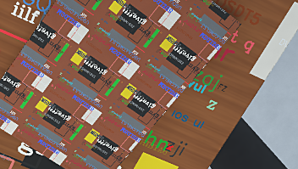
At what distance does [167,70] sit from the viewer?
1.297ft

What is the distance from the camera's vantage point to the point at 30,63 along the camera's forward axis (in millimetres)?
370

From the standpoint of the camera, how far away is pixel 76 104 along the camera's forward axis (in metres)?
0.392

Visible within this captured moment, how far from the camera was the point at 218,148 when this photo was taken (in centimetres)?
45.1

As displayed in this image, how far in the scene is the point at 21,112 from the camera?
38.6 centimetres

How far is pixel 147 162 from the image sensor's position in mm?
444
